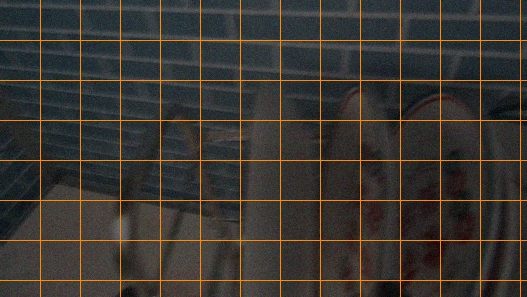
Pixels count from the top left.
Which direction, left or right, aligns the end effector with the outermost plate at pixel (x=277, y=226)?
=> Right
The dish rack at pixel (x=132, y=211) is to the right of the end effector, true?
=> No
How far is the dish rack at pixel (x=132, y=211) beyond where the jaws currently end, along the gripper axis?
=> 13.0 centimetres
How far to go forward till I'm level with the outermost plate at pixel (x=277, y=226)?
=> 8.6 centimetres
